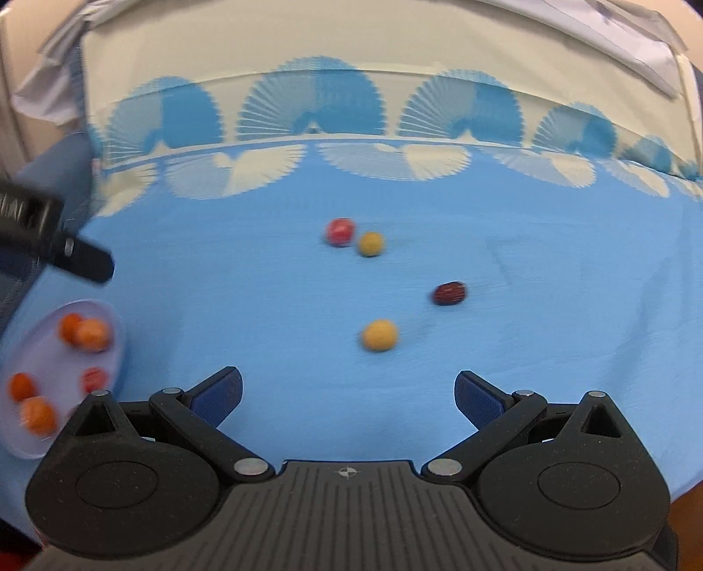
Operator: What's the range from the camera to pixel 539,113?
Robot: 52.8 cm
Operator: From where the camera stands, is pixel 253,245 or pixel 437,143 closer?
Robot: pixel 253,245
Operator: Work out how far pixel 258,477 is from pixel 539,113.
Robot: 75.7 cm
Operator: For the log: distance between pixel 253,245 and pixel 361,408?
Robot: 23.8 cm
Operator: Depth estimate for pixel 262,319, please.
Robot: 29.5 cm
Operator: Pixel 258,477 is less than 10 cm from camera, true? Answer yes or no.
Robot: yes
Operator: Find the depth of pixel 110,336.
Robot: 26.8 cm
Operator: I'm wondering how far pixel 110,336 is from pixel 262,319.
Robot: 16.6 cm
